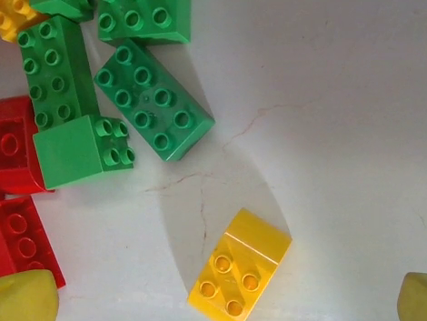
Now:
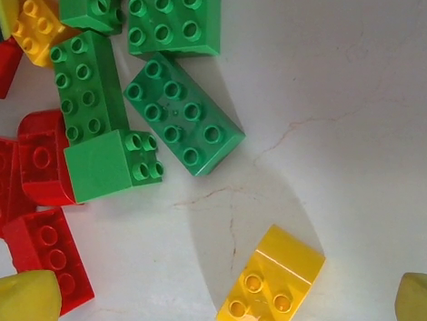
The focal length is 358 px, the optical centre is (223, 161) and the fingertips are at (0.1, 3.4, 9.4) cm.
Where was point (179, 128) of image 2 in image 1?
[150, 114]
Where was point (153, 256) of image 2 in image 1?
[125, 242]
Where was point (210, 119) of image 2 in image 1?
[180, 105]
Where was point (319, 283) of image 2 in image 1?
[285, 263]
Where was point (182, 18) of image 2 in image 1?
[152, 5]
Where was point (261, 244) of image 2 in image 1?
[230, 227]
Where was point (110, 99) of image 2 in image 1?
[80, 85]
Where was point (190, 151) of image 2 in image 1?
[160, 136]
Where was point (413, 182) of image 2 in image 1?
[373, 165]
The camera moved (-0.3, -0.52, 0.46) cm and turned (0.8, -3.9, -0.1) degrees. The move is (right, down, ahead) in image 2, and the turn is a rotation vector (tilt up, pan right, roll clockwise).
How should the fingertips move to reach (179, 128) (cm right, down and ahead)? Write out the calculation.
Match in image 1: (150, 114)
Lens distortion: small
Without the rotation = (150, 114) rotated by (-0.8, 3.9, 0.1) degrees = (175, 119)
Disparity in y = 119 − 128 = -9 px, too small to triangulate
Estimated depth ≈ 18.3 cm
Right of the camera = (x − centre x) × depth ÷ focal length = (179 − 223) × 18.3 ÷ 358 = -2.2 cm
Down from the camera = (y − centre y) × depth ÷ focal length = (128 − 161) × 18.3 ÷ 358 = -1.7 cm
Offset = (right, down, depth) − fingertips = (-2.2, -1.7, 18.3) − (0.1, 3.4, 9.4) = (-2.3, -5.1, 8.9) cm
Is that point where the fingertips would close? no
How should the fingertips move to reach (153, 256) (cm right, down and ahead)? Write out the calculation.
Match in image 1: (125, 242)
Lens distortion: small
Without the rotation = (125, 242) rotated by (-0.8, 3.9, 0.1) degrees = (150, 246)
Disparity in y = 246 − 256 = -10 px
Pixels from centre = 246 − 161 = 85 px
Depth = (focal length × move down − pixels from centre × move ahead) ÷ disparity = (358 × (-0.52) − 85 × 0.46) ÷ (-10) = (-186.16 − 39.1) ÷ (-10) = -225.26 ÷ (-10) = 22.5 cm
Right of the camera = (x − centre x) × depth ÷ focal length = (153 − 223) × 22.5 ÷ 358 = -4.4 cm
Down from the camera = (y − centre y) × depth ÷ focal length = (256 − 161) × 22.5 ÷ 358 = 6.0 cm
Offset = (right, down, depth) − fingertips = (-4.4, 6.0, 22.5) − (0.1, 3.4, 9.4) = (-4.5, 2.6, 13.1) cm
Is that point where the fingertips would close? no
